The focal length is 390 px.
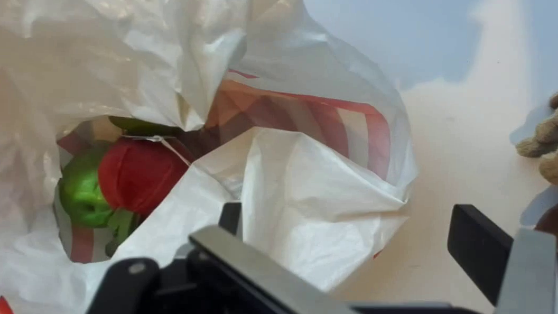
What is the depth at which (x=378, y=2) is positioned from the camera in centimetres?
28.5

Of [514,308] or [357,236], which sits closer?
[514,308]

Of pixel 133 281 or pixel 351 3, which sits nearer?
pixel 133 281

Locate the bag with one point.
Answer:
(156, 86)

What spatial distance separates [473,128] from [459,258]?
0.620 ft

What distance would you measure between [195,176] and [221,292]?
0.217 metres

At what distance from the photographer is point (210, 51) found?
0.204 meters

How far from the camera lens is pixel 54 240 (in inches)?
12.98

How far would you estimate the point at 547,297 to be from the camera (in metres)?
0.089

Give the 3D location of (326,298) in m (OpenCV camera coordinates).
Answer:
(0.011, 0.031, 0.085)

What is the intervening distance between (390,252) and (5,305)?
327 millimetres

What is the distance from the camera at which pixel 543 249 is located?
0.112 m

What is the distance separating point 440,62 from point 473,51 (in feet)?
0.073

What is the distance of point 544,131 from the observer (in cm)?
27.8

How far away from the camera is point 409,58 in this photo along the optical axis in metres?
0.299

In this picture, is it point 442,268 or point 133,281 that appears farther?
point 442,268

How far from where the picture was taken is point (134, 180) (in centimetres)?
31.5

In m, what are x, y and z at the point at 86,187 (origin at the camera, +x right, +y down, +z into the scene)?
(-0.181, 0.029, 0.362)
